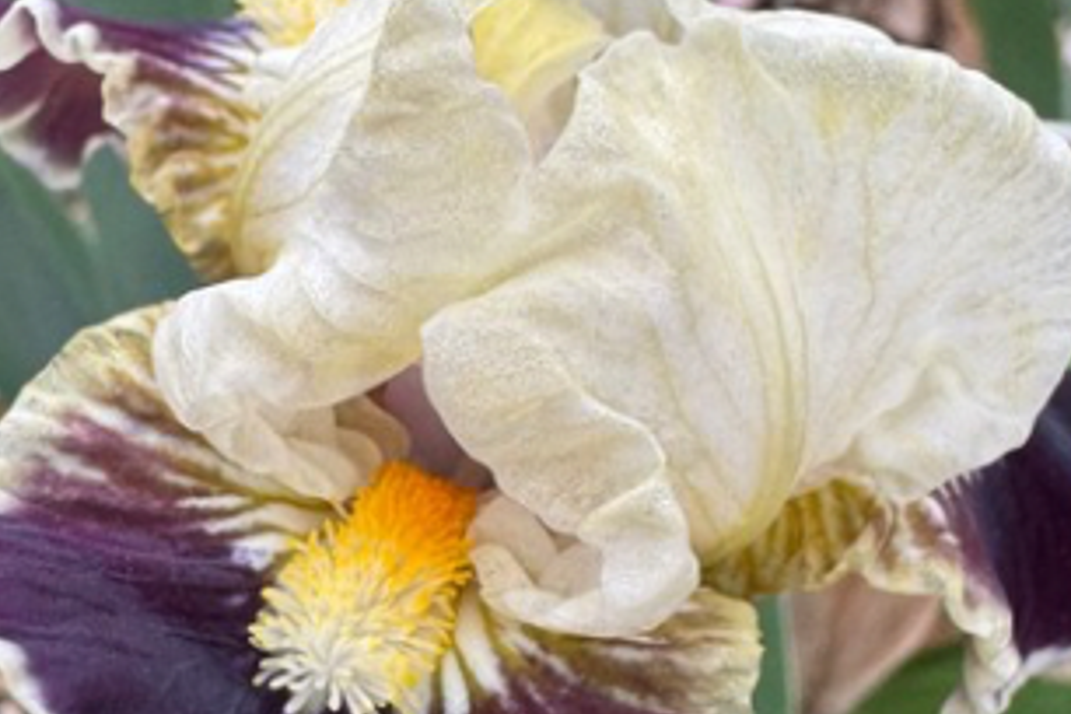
<question>What's the grasp width for the cream petal at (761, 302)?
[A] 0.8 inches [B] 1.7 inches [C] 3.8 inches</question>
<answer>[B]</answer>
<question>What's the depth to the cream petal at (761, 302)?
[A] 7.1 inches [B] 3.4 inches [C] 1.6 inches [D] 14.9 inches</question>
<answer>[A]</answer>
